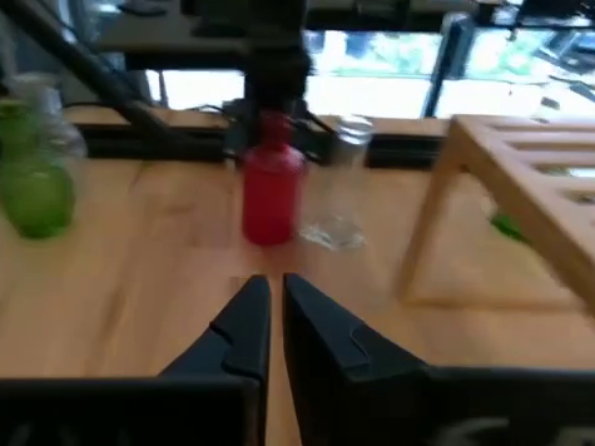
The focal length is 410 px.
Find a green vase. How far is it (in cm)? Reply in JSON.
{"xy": [35, 197], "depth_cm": 39.6}
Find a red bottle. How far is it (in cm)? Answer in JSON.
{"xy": [272, 160], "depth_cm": 38.0}
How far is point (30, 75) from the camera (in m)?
0.440
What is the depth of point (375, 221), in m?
0.461
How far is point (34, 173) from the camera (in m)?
0.393
